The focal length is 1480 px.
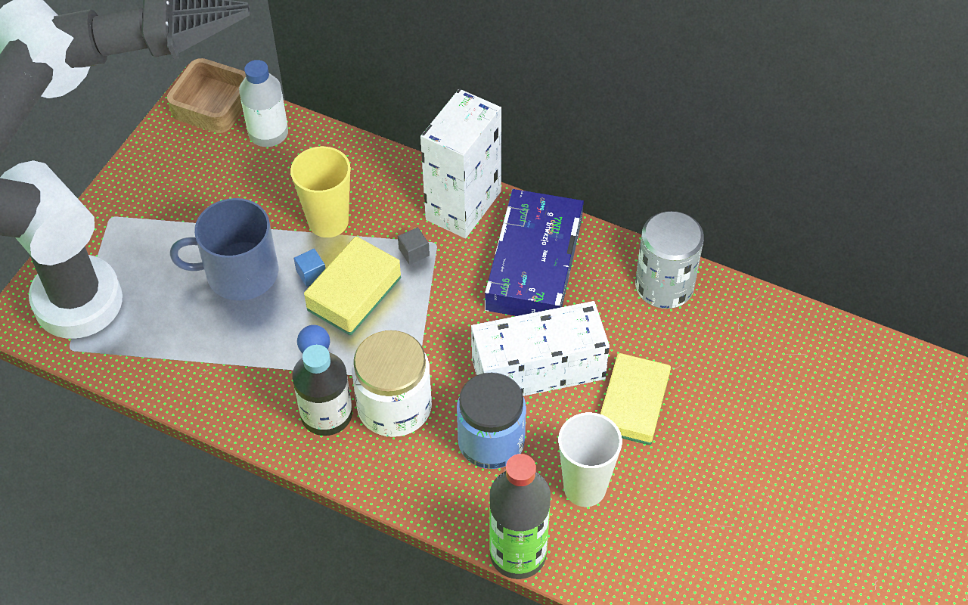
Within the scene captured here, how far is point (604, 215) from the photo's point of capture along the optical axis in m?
2.280

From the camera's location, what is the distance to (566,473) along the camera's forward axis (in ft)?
5.339

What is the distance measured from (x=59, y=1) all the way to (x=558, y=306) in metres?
1.955

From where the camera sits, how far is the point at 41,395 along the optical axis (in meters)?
2.724

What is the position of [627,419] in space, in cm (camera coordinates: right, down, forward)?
(16.7, 13.6, 171.8)

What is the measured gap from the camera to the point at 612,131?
6.951 ft

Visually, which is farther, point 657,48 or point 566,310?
point 657,48

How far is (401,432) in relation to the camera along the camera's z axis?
172.3 centimetres

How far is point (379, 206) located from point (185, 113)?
304 millimetres

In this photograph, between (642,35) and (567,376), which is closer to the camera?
(567,376)

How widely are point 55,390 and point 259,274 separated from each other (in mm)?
1064

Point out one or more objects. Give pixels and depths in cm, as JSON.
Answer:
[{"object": "bottle", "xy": [263, 105], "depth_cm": 192.3}, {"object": "block", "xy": [309, 266], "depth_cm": 184.0}]

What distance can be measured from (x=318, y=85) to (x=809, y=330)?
3.087 feet

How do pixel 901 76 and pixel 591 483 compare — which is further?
pixel 901 76

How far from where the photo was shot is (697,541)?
5.440 ft

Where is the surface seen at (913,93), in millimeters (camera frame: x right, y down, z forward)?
(525, -256, 1808)

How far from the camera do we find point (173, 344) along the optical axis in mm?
1811

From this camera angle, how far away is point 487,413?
164.0 cm
